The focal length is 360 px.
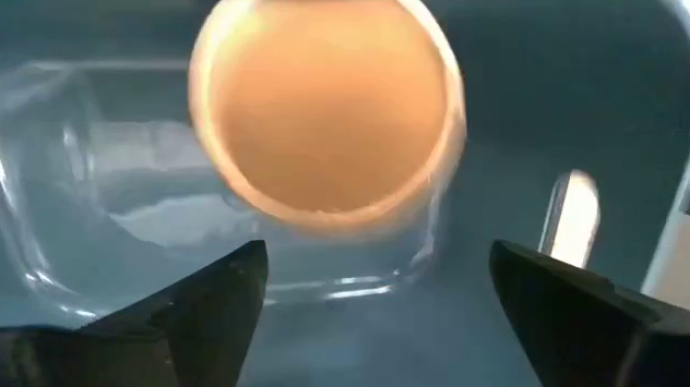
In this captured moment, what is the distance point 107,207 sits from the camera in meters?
0.190

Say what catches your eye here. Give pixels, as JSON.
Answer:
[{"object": "tan lid", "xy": [326, 111]}]

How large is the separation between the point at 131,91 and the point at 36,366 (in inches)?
6.48

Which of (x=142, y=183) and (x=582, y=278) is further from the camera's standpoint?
(x=142, y=183)

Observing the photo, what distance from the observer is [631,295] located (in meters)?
0.070

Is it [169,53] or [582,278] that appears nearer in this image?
[582,278]

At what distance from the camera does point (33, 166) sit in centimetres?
17.6

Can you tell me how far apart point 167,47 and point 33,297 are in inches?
6.42

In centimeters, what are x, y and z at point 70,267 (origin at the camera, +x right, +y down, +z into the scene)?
(-15.5, 4.2, 20.0)

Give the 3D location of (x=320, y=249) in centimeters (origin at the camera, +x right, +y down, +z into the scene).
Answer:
(-1.5, 3.5, 22.2)

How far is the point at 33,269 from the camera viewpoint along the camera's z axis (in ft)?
0.646

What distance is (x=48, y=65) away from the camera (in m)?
0.160

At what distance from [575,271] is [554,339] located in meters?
0.016

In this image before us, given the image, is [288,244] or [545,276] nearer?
[545,276]

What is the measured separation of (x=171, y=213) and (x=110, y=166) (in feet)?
0.125

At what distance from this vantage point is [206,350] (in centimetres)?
7.0

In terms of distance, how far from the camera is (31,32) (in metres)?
0.149

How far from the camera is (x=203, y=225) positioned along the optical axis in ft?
0.667
